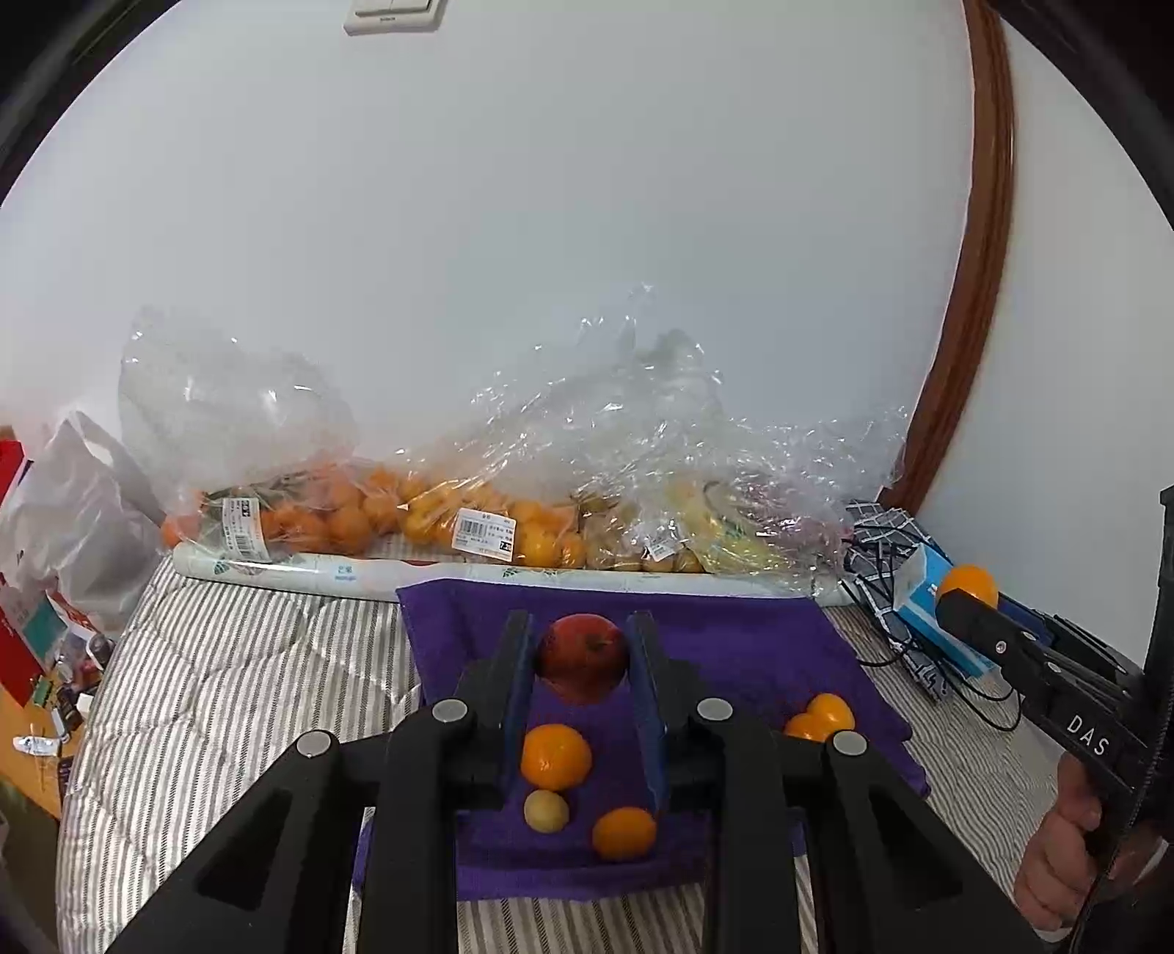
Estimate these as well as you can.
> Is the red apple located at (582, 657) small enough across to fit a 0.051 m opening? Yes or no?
Yes.
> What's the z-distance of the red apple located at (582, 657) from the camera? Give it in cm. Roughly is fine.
11
